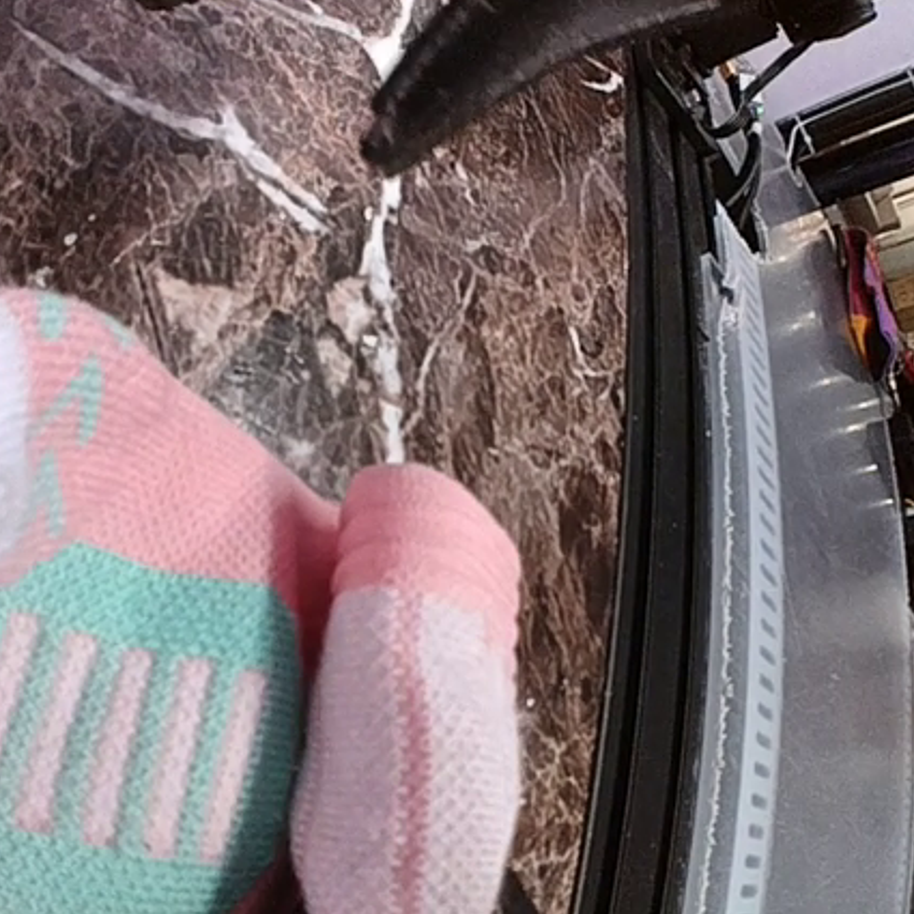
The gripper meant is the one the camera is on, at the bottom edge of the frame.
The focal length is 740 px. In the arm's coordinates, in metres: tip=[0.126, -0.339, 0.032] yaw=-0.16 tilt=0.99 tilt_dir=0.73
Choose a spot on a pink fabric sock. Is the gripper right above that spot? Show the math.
Pink fabric sock: pixel (31, 818)
Going straight down, the gripper lands at: (306, 869)
Offset right in the image ≈ -0.050 m
Offset up in the image ≈ 0.012 m
Image right, in the arm's axes = (cos(yaw), sin(yaw)) = (cos(-0.16), sin(-0.16)) = (0.987, -0.159)
Image up, in the arm's axes = (-sin(yaw), cos(yaw)) = (0.159, 0.987)
Move = offset right * image right + offset up * image up = -0.050 * (0.987, -0.159) + 0.012 * (0.159, 0.987) = (-0.047, 0.020) m
New position = tip + move = (0.126, -0.339) + (-0.047, 0.020) = (0.079, -0.319) m
Distance to move = sqrt((-0.047)^2 + 0.020^2) = 0.051 m
Lined up (within 0.02 m)? 0.051 >= 0.02, so no
